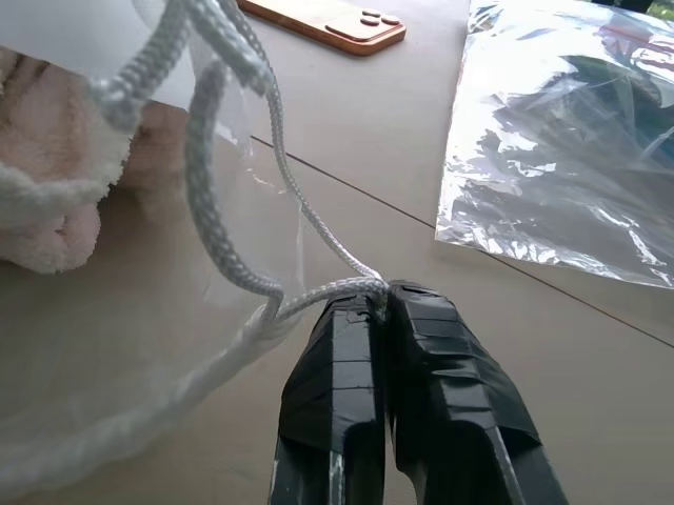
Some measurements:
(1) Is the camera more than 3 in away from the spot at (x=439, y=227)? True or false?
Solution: true
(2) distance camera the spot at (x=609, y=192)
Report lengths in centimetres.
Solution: Looks like 22.0 cm.
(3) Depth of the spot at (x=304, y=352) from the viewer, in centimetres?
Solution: Approximately 7.2 cm.
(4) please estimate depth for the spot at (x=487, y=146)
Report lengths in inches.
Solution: That's 9.2 in.
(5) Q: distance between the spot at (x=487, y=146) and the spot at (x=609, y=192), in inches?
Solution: Looks like 2.7 in.
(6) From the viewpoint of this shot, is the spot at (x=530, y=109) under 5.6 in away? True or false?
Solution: false
